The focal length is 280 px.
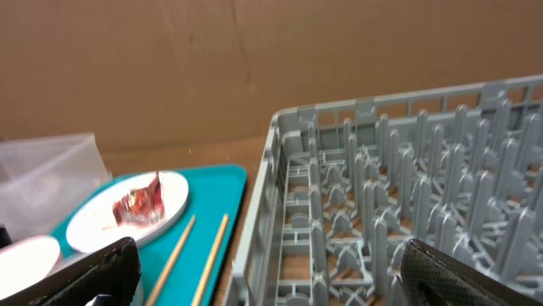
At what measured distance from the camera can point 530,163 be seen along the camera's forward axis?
352mm

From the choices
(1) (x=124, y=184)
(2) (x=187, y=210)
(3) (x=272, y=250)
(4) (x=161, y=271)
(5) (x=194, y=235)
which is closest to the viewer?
(3) (x=272, y=250)

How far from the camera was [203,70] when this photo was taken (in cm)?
59.5

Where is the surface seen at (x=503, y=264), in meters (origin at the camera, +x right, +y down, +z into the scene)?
(0.198, 0.095, 0.230)

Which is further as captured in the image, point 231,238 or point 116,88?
point 116,88

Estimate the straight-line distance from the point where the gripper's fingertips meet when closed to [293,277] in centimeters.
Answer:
22.5

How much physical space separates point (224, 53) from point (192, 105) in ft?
0.478

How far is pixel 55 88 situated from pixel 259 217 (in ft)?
2.285

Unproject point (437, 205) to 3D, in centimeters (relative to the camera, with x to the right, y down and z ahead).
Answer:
(19.7, 6.2, 32.0)

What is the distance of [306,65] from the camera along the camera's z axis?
22.03 inches

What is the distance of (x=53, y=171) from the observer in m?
0.455

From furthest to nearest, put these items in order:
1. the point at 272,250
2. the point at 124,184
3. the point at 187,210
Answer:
the point at 124,184 > the point at 187,210 > the point at 272,250

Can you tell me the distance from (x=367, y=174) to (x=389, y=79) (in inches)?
9.89

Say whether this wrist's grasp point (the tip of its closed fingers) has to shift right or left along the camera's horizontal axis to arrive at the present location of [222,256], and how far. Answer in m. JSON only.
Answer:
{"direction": "left", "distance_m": 0.055}

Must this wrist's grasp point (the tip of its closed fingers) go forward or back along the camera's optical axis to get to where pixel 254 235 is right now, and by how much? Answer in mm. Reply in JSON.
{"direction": "forward", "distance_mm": 139}

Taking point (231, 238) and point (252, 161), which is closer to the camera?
point (231, 238)

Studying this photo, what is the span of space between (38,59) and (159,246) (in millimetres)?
585

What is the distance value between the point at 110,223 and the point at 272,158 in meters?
0.292

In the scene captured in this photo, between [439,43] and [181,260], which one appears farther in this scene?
[439,43]

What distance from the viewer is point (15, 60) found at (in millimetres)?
649

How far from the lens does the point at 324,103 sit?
593 millimetres

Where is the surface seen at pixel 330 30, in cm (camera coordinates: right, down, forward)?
(11.8, -23.2, 52.3)

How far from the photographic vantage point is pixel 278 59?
561 millimetres

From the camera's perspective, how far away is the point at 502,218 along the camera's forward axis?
28.9cm

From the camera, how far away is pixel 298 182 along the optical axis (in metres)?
0.443

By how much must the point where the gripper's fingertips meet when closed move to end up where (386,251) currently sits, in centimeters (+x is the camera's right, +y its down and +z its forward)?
(9.9, 4.9, 13.6)

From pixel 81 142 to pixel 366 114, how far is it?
54.7 cm
